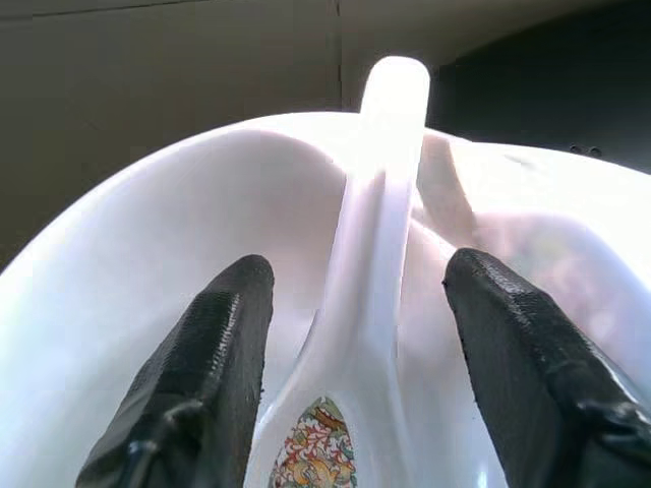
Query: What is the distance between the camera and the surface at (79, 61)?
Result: Around 210 millimetres.
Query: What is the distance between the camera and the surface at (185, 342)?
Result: Around 66 millimetres.
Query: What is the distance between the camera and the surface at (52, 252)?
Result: Around 124 millimetres.
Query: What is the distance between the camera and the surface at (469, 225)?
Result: Around 122 millimetres.
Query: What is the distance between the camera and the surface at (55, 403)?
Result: Around 123 millimetres.
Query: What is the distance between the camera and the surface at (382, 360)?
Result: Around 95 millimetres.
